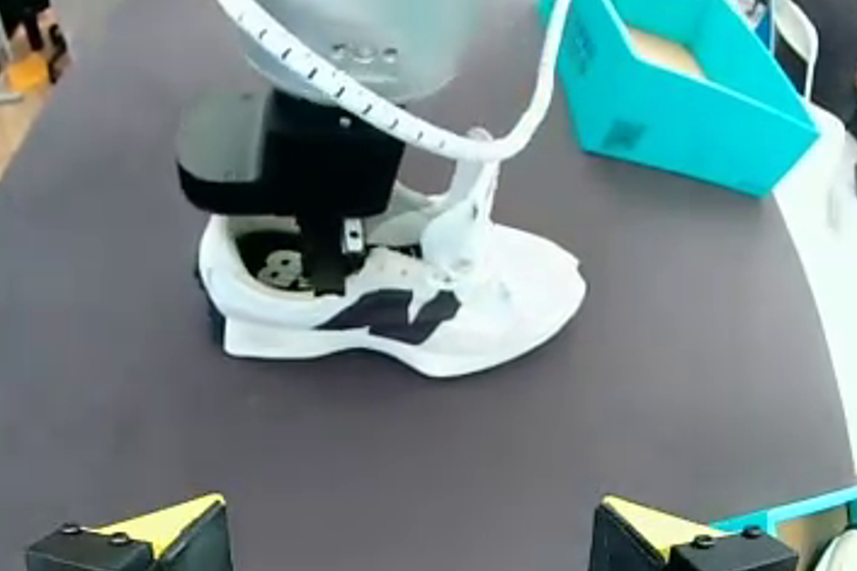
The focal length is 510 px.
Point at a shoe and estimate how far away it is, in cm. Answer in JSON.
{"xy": [457, 292], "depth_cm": 34.7}
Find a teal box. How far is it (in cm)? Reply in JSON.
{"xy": [731, 125], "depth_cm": 46.7}
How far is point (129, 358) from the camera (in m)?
0.355
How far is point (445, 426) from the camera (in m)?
0.374
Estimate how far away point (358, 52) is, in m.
0.157
